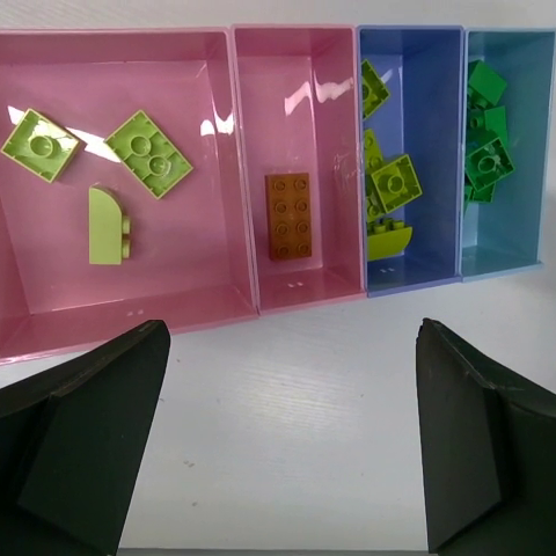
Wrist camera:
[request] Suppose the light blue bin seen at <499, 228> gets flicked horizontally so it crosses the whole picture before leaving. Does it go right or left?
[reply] left
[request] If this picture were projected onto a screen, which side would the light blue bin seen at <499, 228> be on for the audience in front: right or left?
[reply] right
